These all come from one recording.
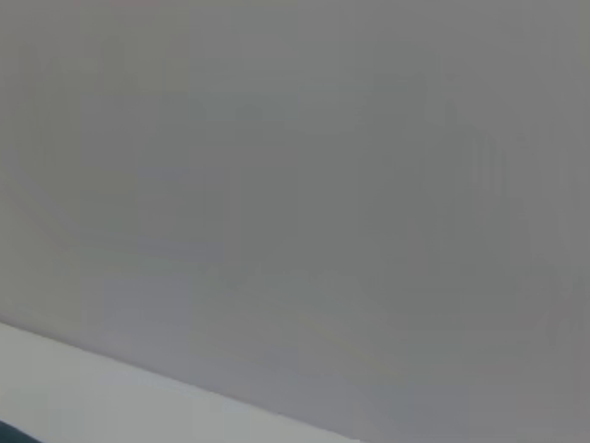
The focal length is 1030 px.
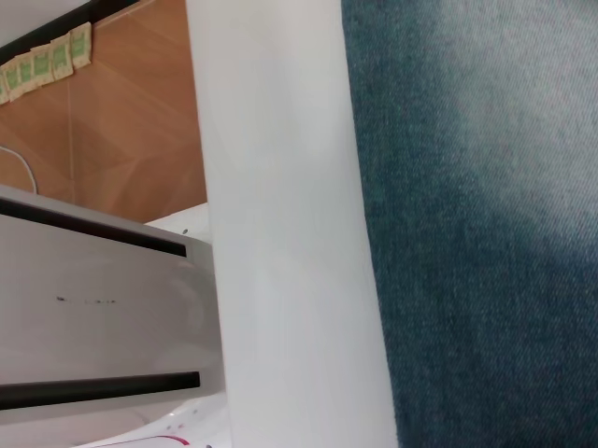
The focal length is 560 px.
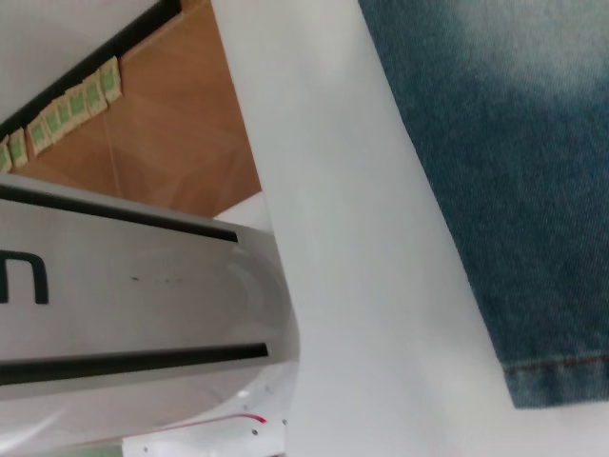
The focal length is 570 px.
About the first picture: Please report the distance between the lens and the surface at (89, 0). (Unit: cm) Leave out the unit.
48.1
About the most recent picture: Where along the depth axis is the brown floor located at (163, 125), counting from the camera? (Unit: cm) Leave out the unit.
141.4
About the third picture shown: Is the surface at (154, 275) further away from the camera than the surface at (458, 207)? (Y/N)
Y
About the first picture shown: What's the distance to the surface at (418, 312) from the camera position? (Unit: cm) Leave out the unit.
42.8
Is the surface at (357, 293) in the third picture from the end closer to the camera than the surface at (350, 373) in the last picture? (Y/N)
N
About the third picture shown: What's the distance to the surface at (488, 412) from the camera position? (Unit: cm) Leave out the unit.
25.5
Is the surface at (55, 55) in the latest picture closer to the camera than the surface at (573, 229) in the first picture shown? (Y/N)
N
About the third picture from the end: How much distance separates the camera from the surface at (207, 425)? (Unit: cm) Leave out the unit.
49.9
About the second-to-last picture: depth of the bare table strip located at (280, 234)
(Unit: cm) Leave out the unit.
25.8
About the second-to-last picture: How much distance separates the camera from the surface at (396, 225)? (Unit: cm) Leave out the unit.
23.4
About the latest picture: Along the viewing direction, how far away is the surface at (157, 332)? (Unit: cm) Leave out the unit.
54.8
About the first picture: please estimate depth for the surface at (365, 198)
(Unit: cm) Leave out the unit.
42.3
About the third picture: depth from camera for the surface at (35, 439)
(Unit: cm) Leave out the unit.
49.1
